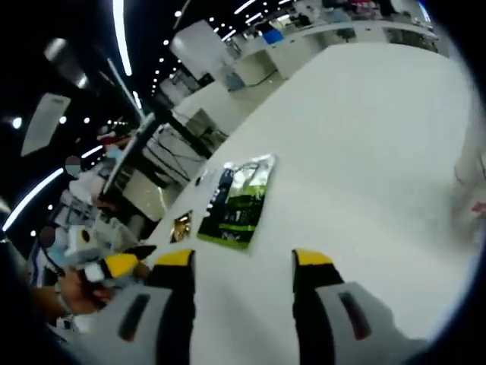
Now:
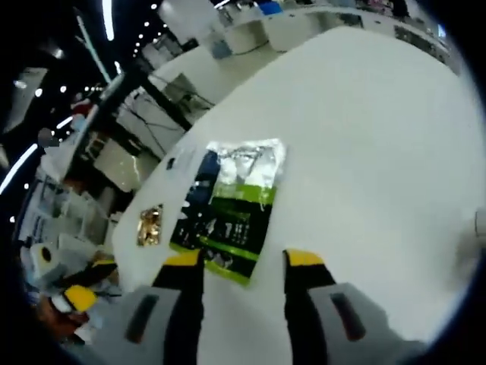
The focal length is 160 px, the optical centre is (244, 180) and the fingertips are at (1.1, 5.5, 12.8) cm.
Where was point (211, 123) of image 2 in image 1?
[227, 149]
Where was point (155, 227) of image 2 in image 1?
[187, 225]
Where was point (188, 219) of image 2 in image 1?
[211, 216]
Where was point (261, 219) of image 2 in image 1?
[258, 205]
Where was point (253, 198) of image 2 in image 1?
[254, 193]
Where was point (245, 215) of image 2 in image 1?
[249, 204]
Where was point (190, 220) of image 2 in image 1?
[212, 216]
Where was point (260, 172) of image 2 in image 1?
[259, 177]
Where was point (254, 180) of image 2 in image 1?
[255, 182]
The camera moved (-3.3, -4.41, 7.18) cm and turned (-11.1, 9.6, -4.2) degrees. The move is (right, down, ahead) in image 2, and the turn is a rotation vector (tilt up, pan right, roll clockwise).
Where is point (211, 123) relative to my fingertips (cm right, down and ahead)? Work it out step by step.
Same point in image 1: (227, 149)
Lens distortion: too large to triangulate
Depth ≈ 26.2 cm
Right of the camera ≈ -5.7 cm
Down from the camera ≈ -10.0 cm
From the fingertips = (right, down, depth) − fingertips = (-5.7, -10.0, 26.2) − (1.1, 5.5, 12.8) = (-6.8, -15.5, 13.4) cm
Between the fingers? no
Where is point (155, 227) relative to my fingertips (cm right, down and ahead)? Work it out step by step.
Same point in image 1: (187, 225)
Lens distortion: too large to triangulate
Depth ≈ 20.1 cm
Right of the camera ≈ -13.1 cm
Down from the camera ≈ 6.9 cm
From the fingertips = (right, down, depth) − fingertips = (-13.1, 6.9, 20.1) − (1.1, 5.5, 12.8) = (-14.2, 1.4, 7.3) cm
Between the fingers? no
